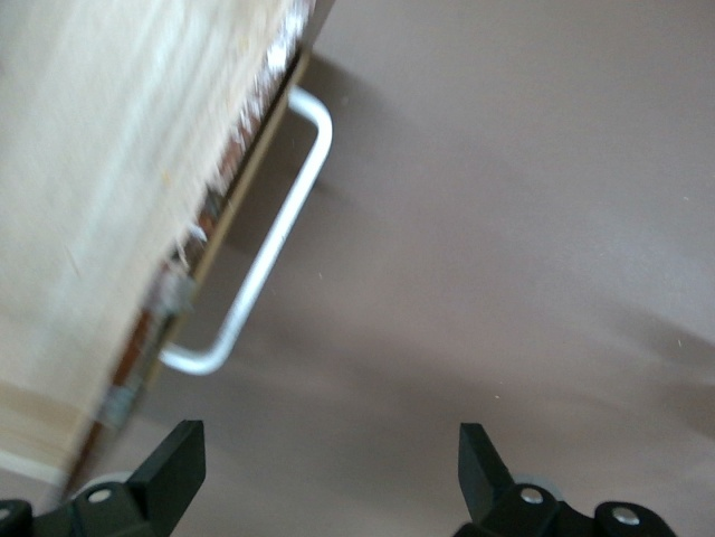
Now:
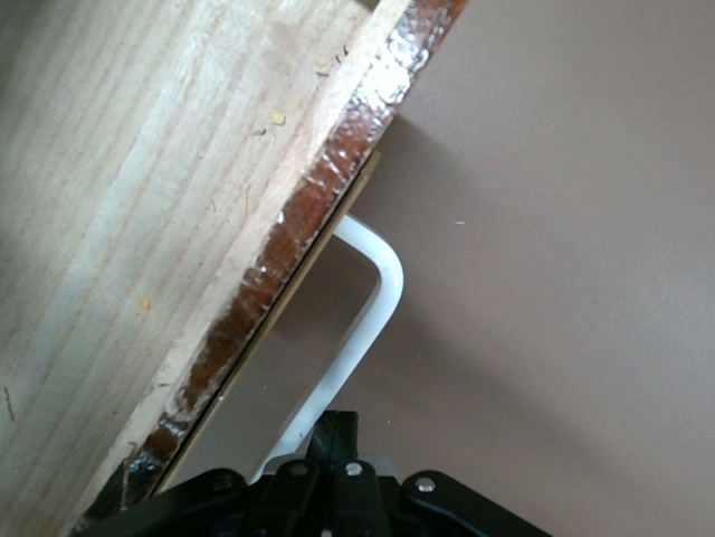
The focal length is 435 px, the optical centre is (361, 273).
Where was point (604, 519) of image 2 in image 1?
[505, 325]
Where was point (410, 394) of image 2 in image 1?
[330, 242]
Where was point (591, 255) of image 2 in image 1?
[449, 104]
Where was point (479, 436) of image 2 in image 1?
[393, 270]
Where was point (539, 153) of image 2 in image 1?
[392, 28]
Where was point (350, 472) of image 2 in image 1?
on the gripper
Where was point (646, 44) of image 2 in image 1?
out of view
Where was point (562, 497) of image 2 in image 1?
[469, 312]
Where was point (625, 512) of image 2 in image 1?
[519, 316]
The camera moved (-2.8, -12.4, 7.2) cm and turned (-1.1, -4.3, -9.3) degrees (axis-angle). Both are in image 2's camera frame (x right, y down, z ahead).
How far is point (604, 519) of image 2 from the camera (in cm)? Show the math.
Match in image 1: (505, 325)
Lens distortion: small
With the camera's turn undone = (505, 325) rotated by (1.1, 4.3, 9.3) degrees = (532, 344)
Shift in y = 344 − 519 = -175 px
Pixels from centre = 344 − 273 = 71 px
Depth = (focal length × move down − pixels from centre × move ahead) ÷ shift = (435 × (-12.4) − 71 × 7.2) ÷ (-175) = (-5394 − 511.2) ÷ (-175) = -5905.2 ÷ (-175) = 33.7 cm
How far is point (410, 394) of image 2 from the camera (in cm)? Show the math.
Match in image 1: (330, 242)
Lens distortion: small
With the camera's turn undone = (330, 242) rotated by (1.1, 4.3, 9.3) degrees = (369, 232)
Shift in y = 232 − 394 = -162 px
Pixels from centre = 232 − 273 = -41 px
Depth = (focal length × move down − pixels from centre × move ahead) ÷ shift = (435 × (-12.4) − (-41) × 7.2) ÷ (-162) = (-5394 − (-295.2)) ÷ (-162) = -5098.8 ÷ (-162) = 31.5 cm
